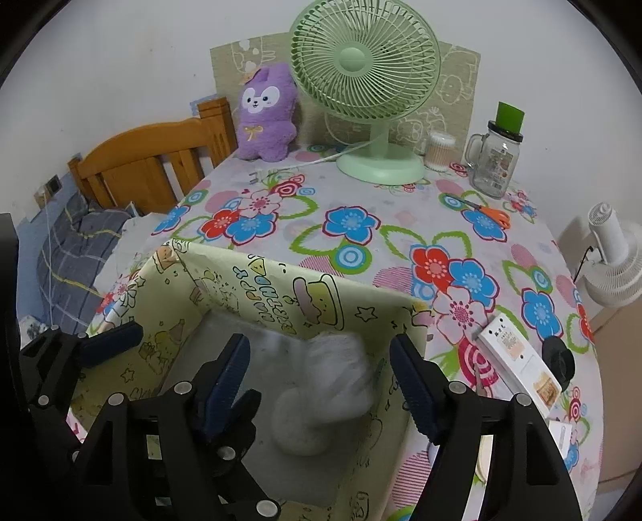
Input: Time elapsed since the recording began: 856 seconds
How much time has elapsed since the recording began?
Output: 856 seconds
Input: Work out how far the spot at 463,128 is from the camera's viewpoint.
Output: 16.3 inches.
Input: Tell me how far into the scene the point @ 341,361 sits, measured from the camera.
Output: 5.7 inches.
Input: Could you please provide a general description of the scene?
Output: The photo shows a table with a floral covering, on which stand a fan, a plush toy, a clear jar and an open patterned bin with white items inside. Two dark gripper jaws reach in from the bottom edge. Behind the table are a wooden headboard, some bedding and a pale wall.
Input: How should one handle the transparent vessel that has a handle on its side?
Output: Hold it firmly by its handle and keep it upright.
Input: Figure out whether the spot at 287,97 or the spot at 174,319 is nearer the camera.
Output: The spot at 174,319.
